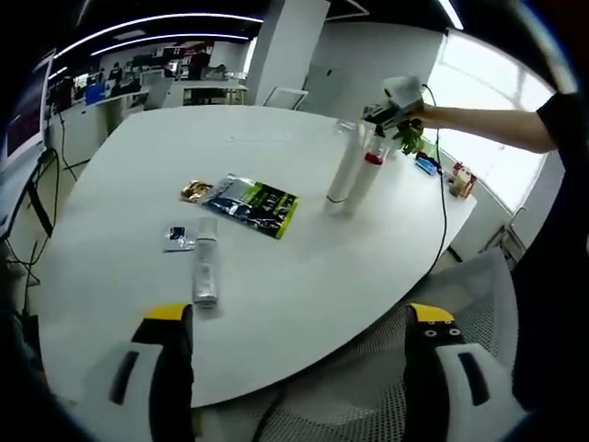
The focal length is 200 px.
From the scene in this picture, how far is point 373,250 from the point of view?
13.29 inches

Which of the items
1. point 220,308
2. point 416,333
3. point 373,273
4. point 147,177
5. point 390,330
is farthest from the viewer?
point 147,177

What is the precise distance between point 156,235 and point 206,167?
0.218 metres

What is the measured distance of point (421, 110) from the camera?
300 millimetres

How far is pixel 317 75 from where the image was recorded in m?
2.881

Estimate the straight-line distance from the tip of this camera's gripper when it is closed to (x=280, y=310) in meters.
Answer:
0.108

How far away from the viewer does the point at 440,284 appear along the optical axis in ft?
0.908

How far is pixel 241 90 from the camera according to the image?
6.476 feet

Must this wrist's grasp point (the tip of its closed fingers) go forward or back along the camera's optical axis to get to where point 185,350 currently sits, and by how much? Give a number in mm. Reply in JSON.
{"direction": "back", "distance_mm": 62}

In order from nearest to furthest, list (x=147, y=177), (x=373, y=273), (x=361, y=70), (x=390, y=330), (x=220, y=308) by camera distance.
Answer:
(x=220, y=308), (x=390, y=330), (x=373, y=273), (x=147, y=177), (x=361, y=70)

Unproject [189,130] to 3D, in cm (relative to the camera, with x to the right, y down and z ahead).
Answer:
(-37.9, -31.4, 54.5)

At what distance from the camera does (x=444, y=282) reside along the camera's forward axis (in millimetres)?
270

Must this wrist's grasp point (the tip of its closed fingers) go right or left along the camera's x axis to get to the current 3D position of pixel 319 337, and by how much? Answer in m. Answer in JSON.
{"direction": "right", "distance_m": 0.028}

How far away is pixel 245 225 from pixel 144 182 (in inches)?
9.81

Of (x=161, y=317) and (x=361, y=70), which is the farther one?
(x=361, y=70)

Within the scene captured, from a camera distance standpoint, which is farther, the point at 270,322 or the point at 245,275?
the point at 245,275

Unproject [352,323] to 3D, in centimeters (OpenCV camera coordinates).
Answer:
(7.1, 13.4, 22.1)

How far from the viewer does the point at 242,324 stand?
0.618 ft

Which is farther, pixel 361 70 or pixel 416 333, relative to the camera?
pixel 361 70

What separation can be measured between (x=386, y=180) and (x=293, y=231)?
471mm

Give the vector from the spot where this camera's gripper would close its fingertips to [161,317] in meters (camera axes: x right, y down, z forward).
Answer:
(-0.068, 0.000, -0.051)

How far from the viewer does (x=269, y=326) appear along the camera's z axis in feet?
0.641

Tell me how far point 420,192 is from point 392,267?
51.3 centimetres

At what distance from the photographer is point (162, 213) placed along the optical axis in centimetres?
26.7

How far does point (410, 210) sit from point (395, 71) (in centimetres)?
269.4

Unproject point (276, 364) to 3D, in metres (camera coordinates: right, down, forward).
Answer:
(-0.023, 0.152, 0.164)

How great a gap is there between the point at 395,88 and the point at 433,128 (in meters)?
0.135
